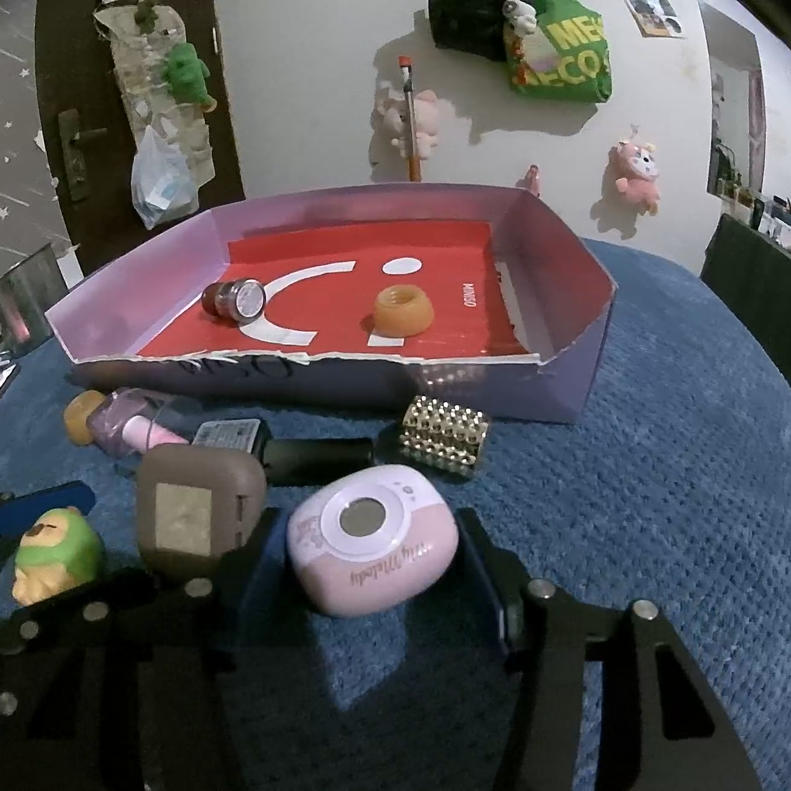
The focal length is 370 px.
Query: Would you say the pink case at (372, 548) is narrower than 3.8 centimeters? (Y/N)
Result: N
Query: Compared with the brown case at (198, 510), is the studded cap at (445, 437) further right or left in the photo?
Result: right
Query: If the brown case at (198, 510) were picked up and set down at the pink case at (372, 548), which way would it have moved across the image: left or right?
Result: right
